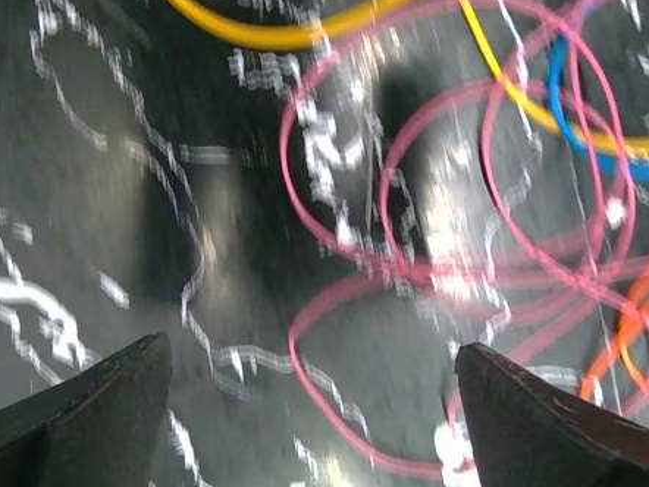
Point (510, 81) or point (118, 477): which one is farther away from the camera?
Answer: point (510, 81)
Report the point-to-point distance between point (226, 182) and point (457, 440). Answer in inches.
Answer: about 4.6 inches
Please tell me whether point (94, 260) or point (457, 440) is farther from the camera.
Answer: point (457, 440)
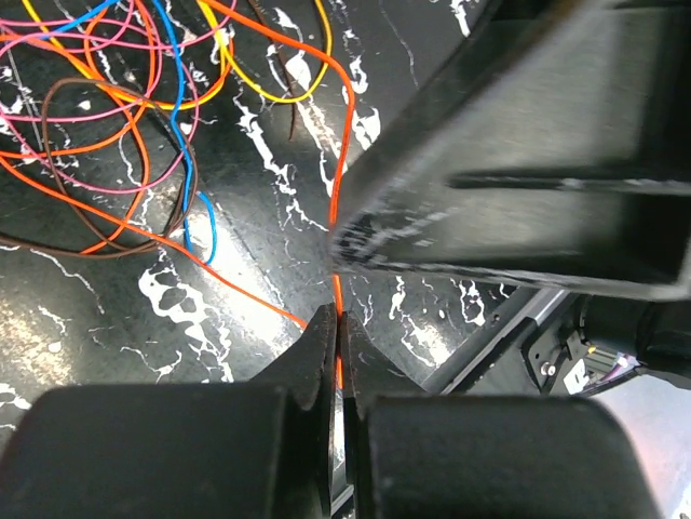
Point (18, 330) or point (338, 488): which one is farther away from the camera?
Answer: point (18, 330)
Report the point-to-point distance between point (145, 37) and point (414, 62). Answer in inches.
Answer: about 7.0 inches
Please tell me whether point (312, 342) or point (550, 65) is farther from the camera.
Answer: point (312, 342)
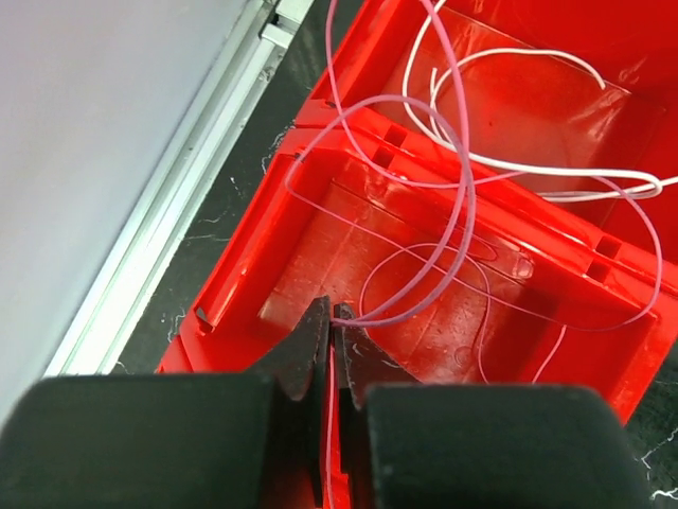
Point (221, 318) or point (587, 287): which one is farther away from the camera?
Answer: point (221, 318)
Report the point-to-point distance between point (239, 349) and point (221, 318). Answer in inches.
Answer: about 0.9 inches
Please tell me whether point (17, 392) or point (582, 50) is farther from the camera.
Answer: point (17, 392)
